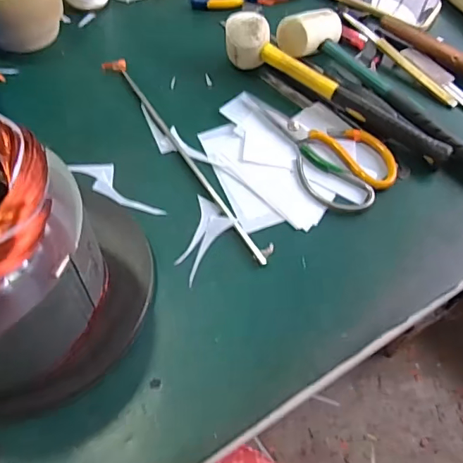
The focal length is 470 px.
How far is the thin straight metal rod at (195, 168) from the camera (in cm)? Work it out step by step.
Opposite edges: (119, 68), (266, 264)
Physical span ~ 25.4 cm
Span in pixels = sqrt((266 - 119)**2 + (264 - 68)**2) = 245 px
Distance = focal length * physical span / span in pixels = 470 * 25.4 / 245 = 48.7 cm
